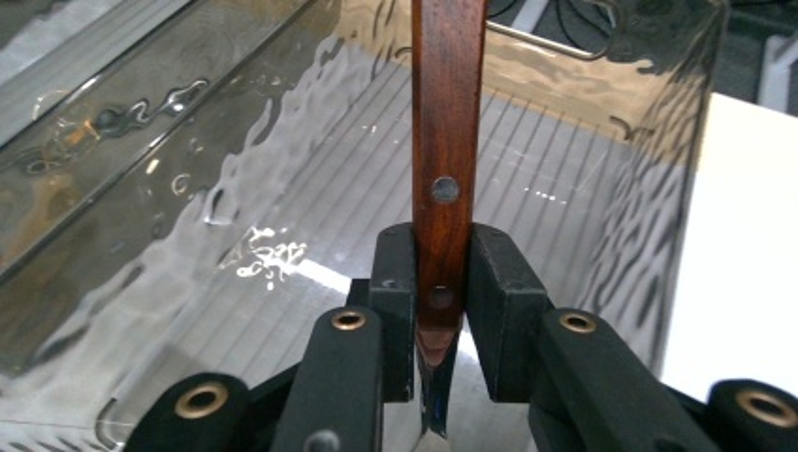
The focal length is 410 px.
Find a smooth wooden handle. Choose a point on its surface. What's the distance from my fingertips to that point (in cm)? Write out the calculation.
Where the fingertips would meet: pixel (431, 250), depth ≈ 11.2 cm
Smooth wooden handle: pixel (446, 19), depth ≈ 7.4 cm
Ahead = object depth - fingertip depth = 7.4 - 11.2 = -3.8 cm
Right of the fingertips ≈ 0.0 cm
Down from the fingertips ≈ -4.4 cm
Straight-line distance = √(ahead² + right² + down²) = √((-3.8)² + 0.0² + (-4.4)²) = 5.8 cm
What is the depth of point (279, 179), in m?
0.20
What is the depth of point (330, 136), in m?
0.22
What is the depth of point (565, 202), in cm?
20.8
